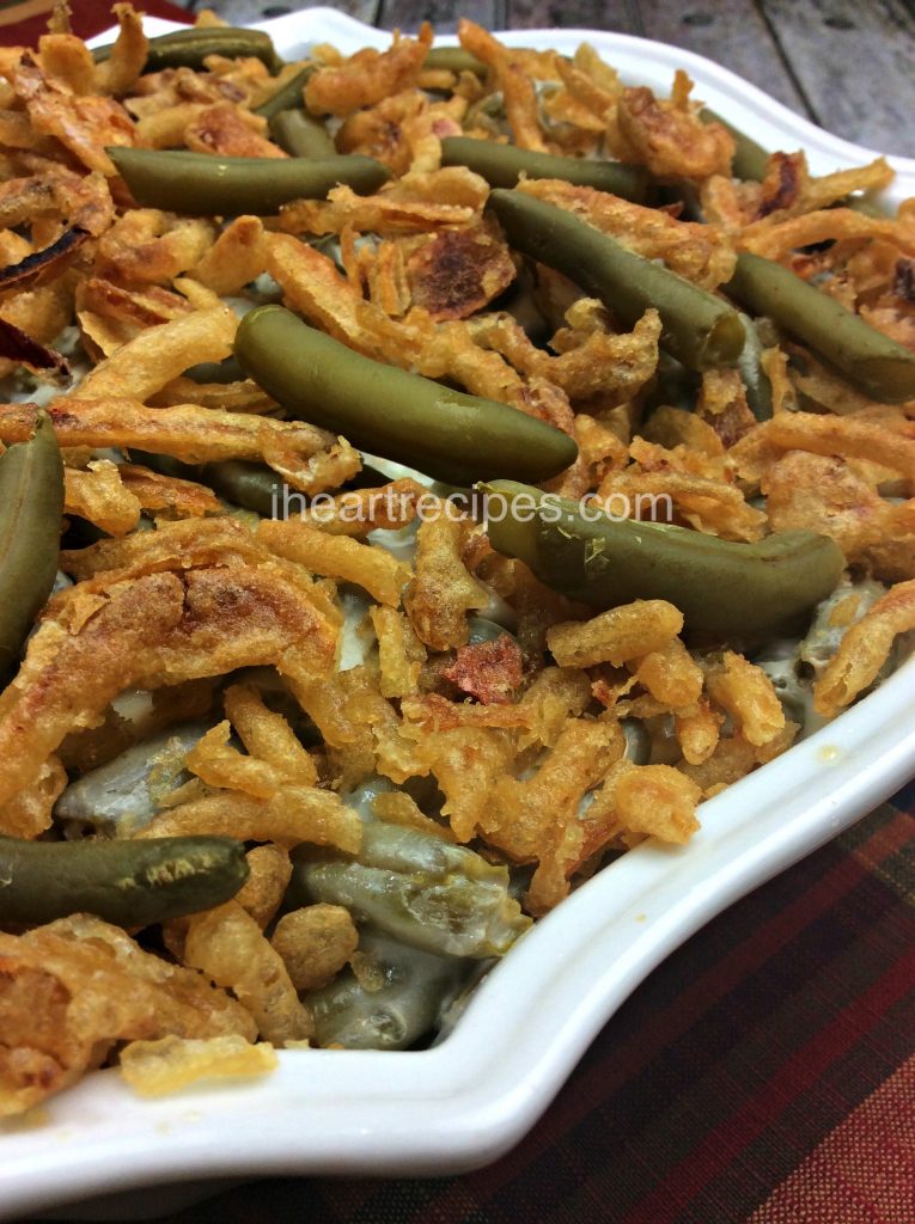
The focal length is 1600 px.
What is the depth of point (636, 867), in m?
0.170
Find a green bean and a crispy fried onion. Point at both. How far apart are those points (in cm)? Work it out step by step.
Green bean: at (665, 564), depth ≈ 18.1 cm
Crispy fried onion: at (646, 231), depth ≈ 21.8 cm
Gap in the image plane ≈ 4.7 cm
Depth gap = 21.8 - 18.1 = 3.7 cm
Distance = √(gap in the image plane² + depth gap²) = √(4.7² + 3.7²) = 6.0 cm
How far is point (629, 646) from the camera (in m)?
0.181
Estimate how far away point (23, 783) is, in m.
0.163
